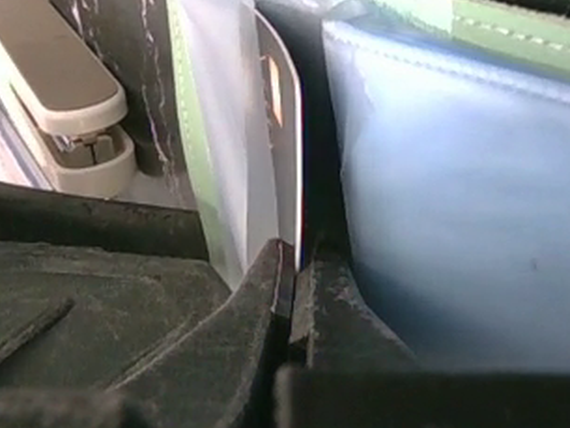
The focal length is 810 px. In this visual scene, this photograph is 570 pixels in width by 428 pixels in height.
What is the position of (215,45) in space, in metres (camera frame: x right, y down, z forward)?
(-0.014, -0.036, 0.171)

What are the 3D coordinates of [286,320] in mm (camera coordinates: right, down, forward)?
(0, 13, 105)

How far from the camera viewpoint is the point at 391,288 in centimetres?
13.5

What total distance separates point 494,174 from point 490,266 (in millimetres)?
14

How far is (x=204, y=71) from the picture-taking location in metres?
0.18

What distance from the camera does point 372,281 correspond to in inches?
5.45

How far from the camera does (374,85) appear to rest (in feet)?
0.40

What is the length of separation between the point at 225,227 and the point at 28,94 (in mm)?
112

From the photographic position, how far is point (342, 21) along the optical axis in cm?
12.7

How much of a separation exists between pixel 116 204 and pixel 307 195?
9.5 cm

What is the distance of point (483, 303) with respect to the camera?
115 mm

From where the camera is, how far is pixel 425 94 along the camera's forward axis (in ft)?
0.36

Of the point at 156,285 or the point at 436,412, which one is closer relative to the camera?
the point at 436,412

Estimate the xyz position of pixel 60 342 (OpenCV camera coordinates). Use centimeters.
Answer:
(-4.8, 2.8, 18.2)

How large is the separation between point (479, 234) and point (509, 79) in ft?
0.08

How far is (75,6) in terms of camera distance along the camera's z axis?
11.68 inches

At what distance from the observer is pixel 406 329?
136mm
